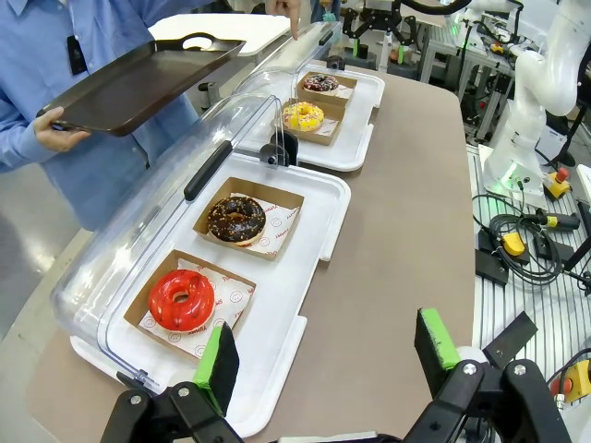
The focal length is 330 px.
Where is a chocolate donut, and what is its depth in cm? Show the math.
Position in the image: (236, 219)
Edge pixels: (208, 221), (265, 221)
Apparent size = 265 − 208 = 57 px
Real size ≈ 9.1 cm
Depth = focal length × real size / apparent size = 330 × 9.1 / 57 = 52.7 cm
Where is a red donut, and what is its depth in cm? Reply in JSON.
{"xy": [181, 300], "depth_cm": 42.8}
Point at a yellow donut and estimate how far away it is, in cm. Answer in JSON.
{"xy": [302, 115], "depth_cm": 72.5}
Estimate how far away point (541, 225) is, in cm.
74.8
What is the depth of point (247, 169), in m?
0.622
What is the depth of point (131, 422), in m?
0.075
